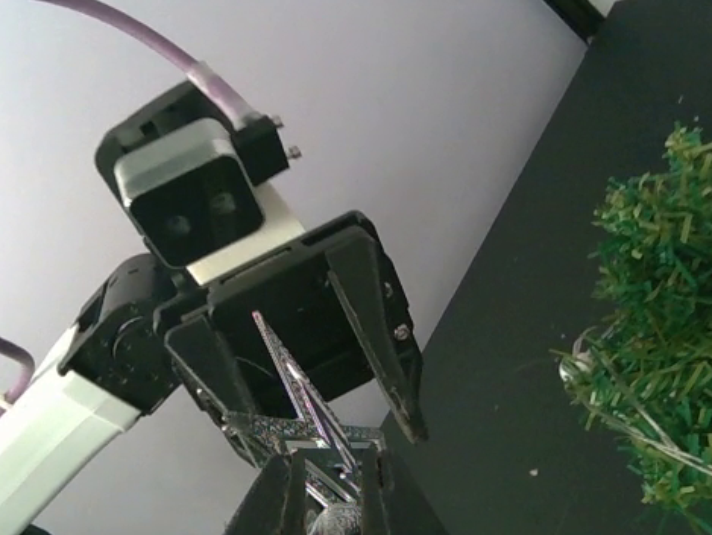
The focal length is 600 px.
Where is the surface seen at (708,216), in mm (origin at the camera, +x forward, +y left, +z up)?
(207, -118, 17)

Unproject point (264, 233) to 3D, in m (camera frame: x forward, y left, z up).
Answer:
(0.242, 0.038, 0.014)

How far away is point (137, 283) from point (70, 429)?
93 millimetres

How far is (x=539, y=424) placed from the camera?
582 millimetres

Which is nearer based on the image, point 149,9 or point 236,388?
point 236,388

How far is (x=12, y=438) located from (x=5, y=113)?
0.428 meters

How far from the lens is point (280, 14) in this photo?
71.2 centimetres

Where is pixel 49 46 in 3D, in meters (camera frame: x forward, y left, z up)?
(0.615, 0.329, 0.237)

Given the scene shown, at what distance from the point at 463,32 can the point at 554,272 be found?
14.27 inches

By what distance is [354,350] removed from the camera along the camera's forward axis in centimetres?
25.5

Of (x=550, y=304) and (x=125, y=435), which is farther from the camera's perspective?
(x=125, y=435)

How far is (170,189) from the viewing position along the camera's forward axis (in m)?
0.195

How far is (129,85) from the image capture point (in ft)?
2.142

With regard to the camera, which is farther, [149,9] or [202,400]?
[149,9]

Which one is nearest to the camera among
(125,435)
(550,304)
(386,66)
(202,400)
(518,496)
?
(202,400)

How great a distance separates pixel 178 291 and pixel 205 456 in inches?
20.58

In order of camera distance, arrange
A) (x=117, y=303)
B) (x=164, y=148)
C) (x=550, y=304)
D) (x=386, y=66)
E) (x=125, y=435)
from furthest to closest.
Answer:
(x=386, y=66) > (x=125, y=435) > (x=550, y=304) > (x=117, y=303) > (x=164, y=148)

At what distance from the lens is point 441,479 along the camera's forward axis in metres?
0.648

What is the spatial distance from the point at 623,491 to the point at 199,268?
1.349ft

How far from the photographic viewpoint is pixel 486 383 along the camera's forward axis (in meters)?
0.667

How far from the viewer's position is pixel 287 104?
2.405 ft

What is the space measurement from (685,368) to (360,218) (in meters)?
0.151

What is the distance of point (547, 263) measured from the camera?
2.249 ft
